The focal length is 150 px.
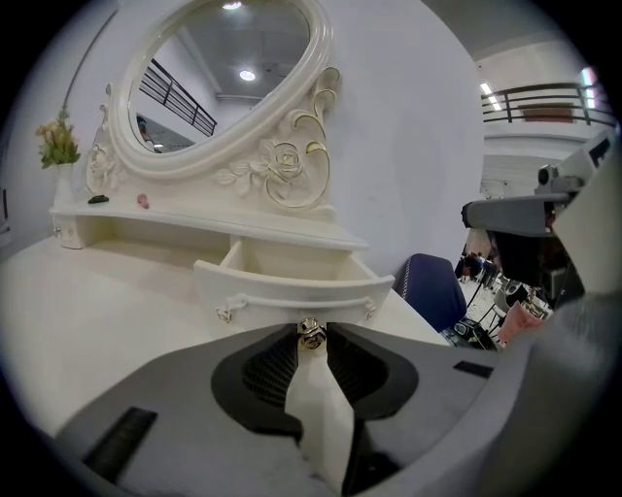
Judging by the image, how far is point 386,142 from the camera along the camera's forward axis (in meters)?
0.294

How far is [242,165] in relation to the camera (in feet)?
0.768

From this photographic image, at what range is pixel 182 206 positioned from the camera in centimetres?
21.6

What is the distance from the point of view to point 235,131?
19.9cm

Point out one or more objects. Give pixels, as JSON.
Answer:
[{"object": "little gold knob", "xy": [312, 334]}]

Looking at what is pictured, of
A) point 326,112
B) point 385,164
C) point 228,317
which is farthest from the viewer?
point 385,164

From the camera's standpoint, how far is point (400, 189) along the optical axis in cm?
34.2

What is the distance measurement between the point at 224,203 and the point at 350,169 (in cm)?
27.6

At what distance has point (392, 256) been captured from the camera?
40.7cm

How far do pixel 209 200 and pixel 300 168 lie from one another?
0.604ft

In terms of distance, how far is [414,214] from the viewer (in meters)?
0.373

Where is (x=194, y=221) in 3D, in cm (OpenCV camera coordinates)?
(-13.0, -2.9, 13.8)

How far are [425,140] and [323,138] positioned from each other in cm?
33.5

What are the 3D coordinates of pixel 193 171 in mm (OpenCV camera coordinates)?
(-216, -142, 210)

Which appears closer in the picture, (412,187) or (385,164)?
(385,164)

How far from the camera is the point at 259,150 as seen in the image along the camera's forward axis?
0.231 metres

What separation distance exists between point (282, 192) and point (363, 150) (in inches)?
8.58

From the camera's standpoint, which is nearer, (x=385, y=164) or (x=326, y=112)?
(x=326, y=112)
